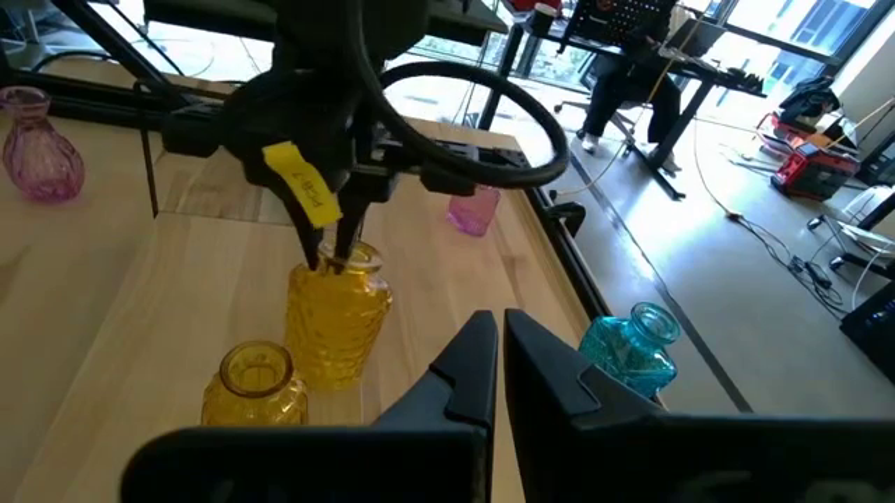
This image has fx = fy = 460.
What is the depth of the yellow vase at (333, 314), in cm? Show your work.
True size ≈ 6.9 cm
Edges: (287, 312), (383, 318)
Size in the image = √((383 − 287)² + (318 − 312)²) = 96 px
Depth = focal length × true size ÷ size in the image = 460 × 6.9 ÷ 96 = 33.1 cm
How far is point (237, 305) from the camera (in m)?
0.393
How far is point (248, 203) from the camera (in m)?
0.563
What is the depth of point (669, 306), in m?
2.147
